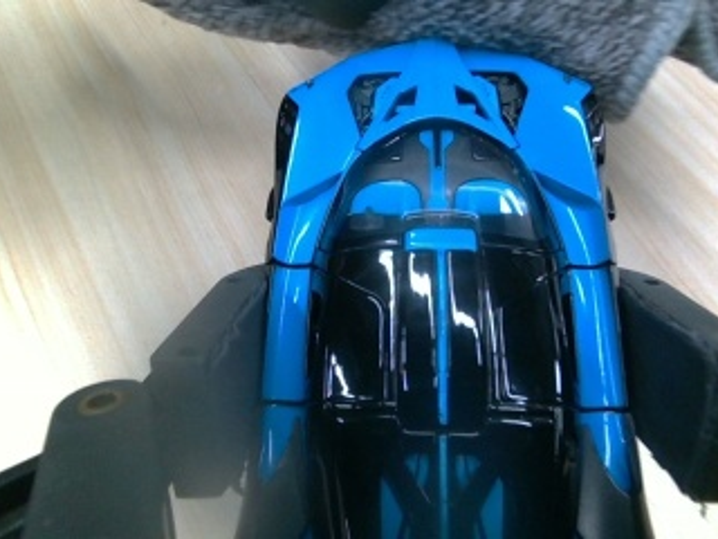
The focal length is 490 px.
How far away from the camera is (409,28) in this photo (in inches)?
3.95

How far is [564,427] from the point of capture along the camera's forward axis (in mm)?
71

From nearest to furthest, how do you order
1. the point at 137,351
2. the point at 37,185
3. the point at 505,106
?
the point at 505,106
the point at 137,351
the point at 37,185

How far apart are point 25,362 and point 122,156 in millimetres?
78

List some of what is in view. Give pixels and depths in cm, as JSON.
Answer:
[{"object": "sock", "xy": [591, 34], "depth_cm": 9.5}]

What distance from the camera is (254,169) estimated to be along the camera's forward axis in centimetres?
17.6

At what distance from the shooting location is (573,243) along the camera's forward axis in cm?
7.5

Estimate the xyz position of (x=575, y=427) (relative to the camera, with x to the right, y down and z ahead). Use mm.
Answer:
(32, 23, 69)

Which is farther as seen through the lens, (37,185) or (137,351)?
(37,185)

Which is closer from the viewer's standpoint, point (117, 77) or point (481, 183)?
point (481, 183)

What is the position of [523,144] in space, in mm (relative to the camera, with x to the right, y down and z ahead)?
(28, -21, 82)

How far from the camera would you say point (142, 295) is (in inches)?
6.41

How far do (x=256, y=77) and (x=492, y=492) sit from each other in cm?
17.3

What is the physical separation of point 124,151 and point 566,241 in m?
0.168

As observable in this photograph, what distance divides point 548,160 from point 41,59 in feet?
0.723

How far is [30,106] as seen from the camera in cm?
20.1

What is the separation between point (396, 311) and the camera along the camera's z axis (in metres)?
0.076

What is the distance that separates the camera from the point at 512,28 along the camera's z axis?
3.61 inches
